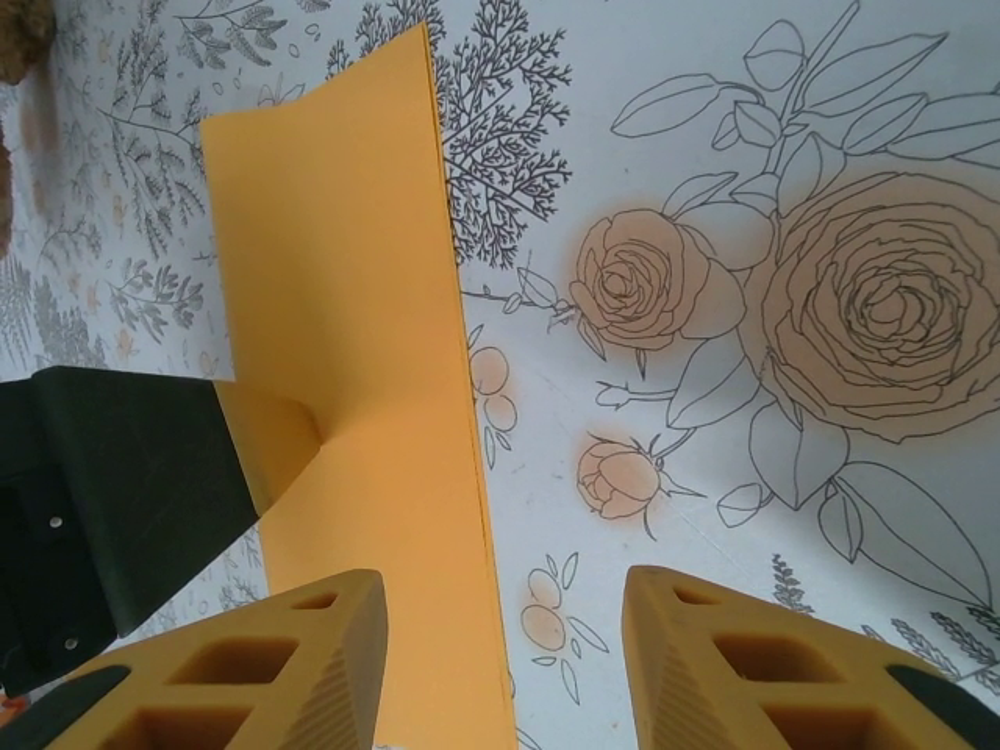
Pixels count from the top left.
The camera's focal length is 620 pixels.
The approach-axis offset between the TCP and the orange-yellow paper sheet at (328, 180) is 11.0 centimetres.
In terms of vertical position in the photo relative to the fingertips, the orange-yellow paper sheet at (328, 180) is further up.
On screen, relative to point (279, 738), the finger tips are higher.
